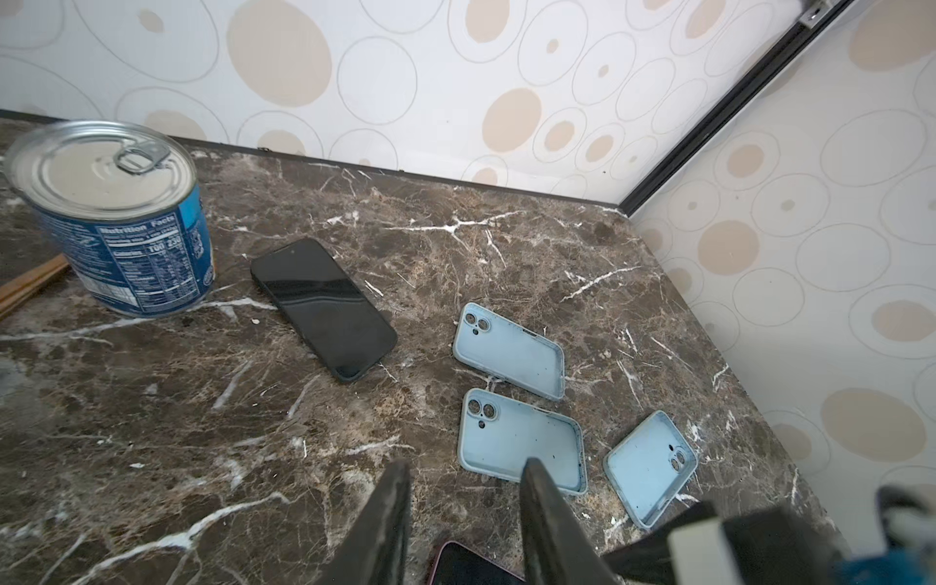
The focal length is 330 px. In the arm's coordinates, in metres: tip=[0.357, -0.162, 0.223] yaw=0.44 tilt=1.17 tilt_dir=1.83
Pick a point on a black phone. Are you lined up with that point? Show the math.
Black phone: at (324, 309)
Where the gripper would land if lowered vertically: (346, 538)
Offset right in the picture: about -0.058 m
Offset up in the picture: about 0.174 m
Picture right, in the arm's axes = (cos(yaw), sin(yaw)) = (cos(0.44), sin(0.44)) = (0.905, 0.426)
Picture up, in the arm's axes = (-sin(yaw), cos(yaw)) = (-0.426, 0.905)
Move = offset right * picture right + offset up * picture up = -0.058 * (0.905, 0.426) + 0.174 * (-0.426, 0.905) = (-0.127, 0.133) m
Target = tip + move = (0.357, -0.162) + (-0.127, 0.133) = (0.230, -0.029) m
Length of the move = sqrt((-0.127)^2 + 0.133^2) = 0.184 m
Lined up (within 0.02 m)? 0.184 >= 0.02, so no
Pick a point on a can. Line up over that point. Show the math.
Can: at (108, 218)
Where the gripper would land if lowered vertically: (346, 538)
Offset right in the picture: about -0.182 m
Offset up in the picture: about 0.135 m
Picture right, in the arm's axes = (cos(yaw), sin(yaw)) = (cos(0.44), sin(0.44)) = (0.905, 0.426)
Picture up, in the arm's axes = (-sin(yaw), cos(yaw)) = (-0.426, 0.905)
Move = offset right * picture right + offset up * picture up = -0.182 * (0.905, 0.426) + 0.135 * (-0.426, 0.905) = (-0.222, 0.045) m
Target = tip + move = (0.357, -0.162) + (-0.222, 0.045) = (0.135, -0.117) m
Length of the move = sqrt((-0.222)^2 + 0.045^2) = 0.227 m
Already lined up (within 0.02 m)? 0.227 >= 0.02, so no
